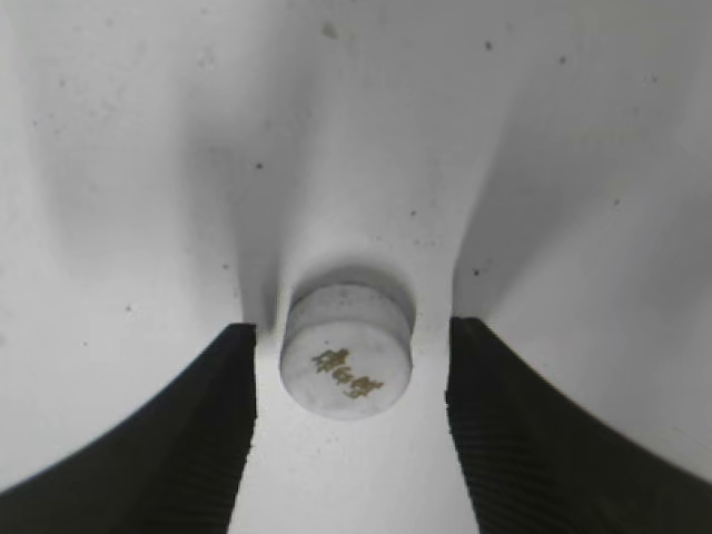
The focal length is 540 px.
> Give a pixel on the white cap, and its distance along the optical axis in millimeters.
(346, 350), 117 mm
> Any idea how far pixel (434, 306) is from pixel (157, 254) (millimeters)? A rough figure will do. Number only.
62
